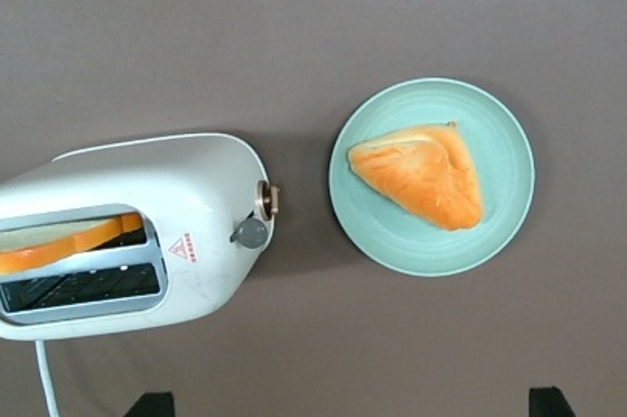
[INFO] fingertip approach distance the button located at column 252, row 231: 31.3 centimetres
[INFO] the button located at column 252, row 231 lateral offset from jaws: 10.4 centimetres left
